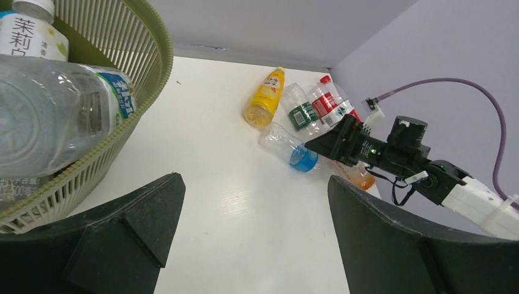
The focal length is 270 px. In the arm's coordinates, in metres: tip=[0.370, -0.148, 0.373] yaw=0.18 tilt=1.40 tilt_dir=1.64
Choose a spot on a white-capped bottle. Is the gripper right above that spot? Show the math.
White-capped bottle: pixel (27, 27)
Going straight down, the gripper lands at: (137, 248)
Error right in the image ~ -0.162 m
Error up in the image ~ 0.144 m
Image right, in the arm's axes = (cos(yaw), sin(yaw)) = (cos(0.18), sin(0.18)) = (0.984, 0.179)
Image up, in the arm's axes = (-sin(yaw), cos(yaw)) = (-0.179, 0.984)
Move = error right * image right + error up * image up = -0.162 * (0.984, 0.179) + 0.144 * (-0.179, 0.984) = (-0.185, 0.113) m
Goal = tip + move = (0.370, -0.148) + (-0.185, 0.113) = (0.185, -0.035) m
Distance to move = sqrt((-0.185)**2 + 0.113**2) = 0.217 m
Lined up (within 0.02 m)? 0.217 >= 0.02, so no
